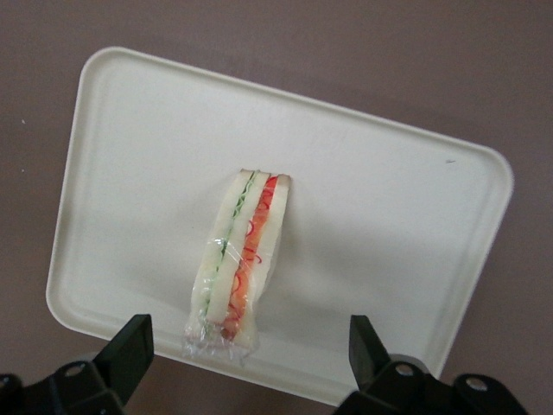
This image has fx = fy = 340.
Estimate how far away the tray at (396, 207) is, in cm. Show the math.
Physical span ~ 37.8 cm
Edge pixels: (64, 181), (471, 293)
Apparent span = sqrt((471 - 64)**2 + (293 - 181)**2) = 422 px
Depth = focal length * physical span / apparent span = 340 * 37.8 / 422 = 30.5 cm
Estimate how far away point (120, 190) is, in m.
0.304
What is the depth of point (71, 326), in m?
0.321
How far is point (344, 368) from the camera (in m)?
0.316
